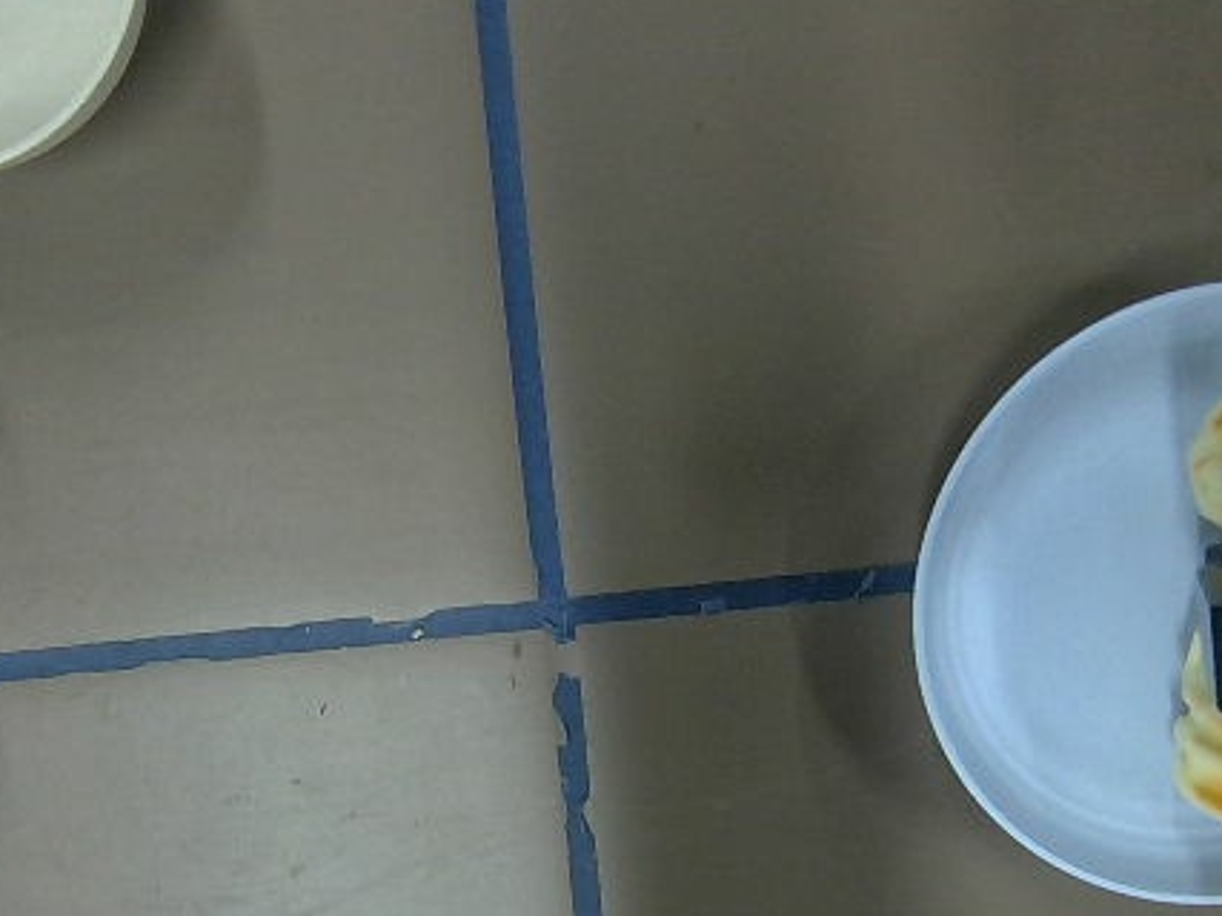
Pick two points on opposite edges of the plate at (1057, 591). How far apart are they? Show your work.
True size ~ 20.2 cm
Opposite edges: (1167, 296), (1167, 900)
Size in pixels = 900 - 296 = 604 px
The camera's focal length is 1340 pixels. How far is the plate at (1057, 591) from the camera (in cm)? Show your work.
Distance from the camera = focal length * true size / size in pixels = 1340 * 20.2 / 604 = 44.8 cm
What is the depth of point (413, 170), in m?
0.435
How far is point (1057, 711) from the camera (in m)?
0.463
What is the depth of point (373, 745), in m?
0.475
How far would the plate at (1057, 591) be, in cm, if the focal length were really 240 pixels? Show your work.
Distance from the camera = focal length * true size / size in pixels = 240 * 20.2 / 604 = 8.0 cm
